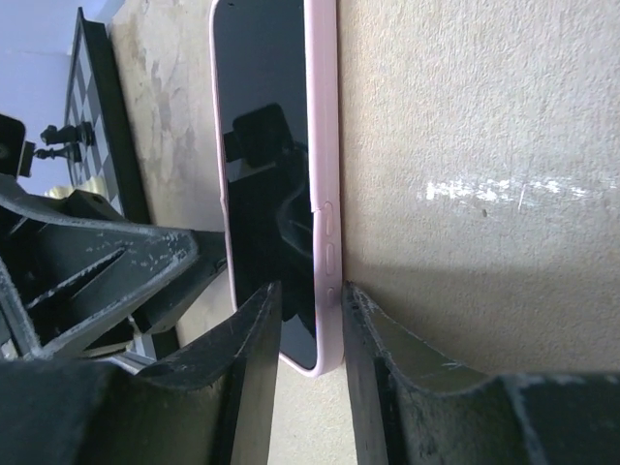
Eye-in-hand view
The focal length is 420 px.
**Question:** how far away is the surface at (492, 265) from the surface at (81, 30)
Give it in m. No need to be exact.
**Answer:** They're about 0.39 metres apart.

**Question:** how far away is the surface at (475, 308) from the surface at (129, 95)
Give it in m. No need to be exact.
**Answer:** They're about 0.33 metres apart.

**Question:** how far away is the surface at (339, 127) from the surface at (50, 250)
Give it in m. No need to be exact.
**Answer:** They're about 0.15 metres apart.

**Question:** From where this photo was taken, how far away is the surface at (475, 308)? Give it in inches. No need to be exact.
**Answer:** Somewhere near 4 inches.

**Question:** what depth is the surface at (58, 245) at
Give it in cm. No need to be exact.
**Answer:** 19 centimetres.

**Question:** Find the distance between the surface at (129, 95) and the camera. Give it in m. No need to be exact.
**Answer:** Approximately 0.35 metres.

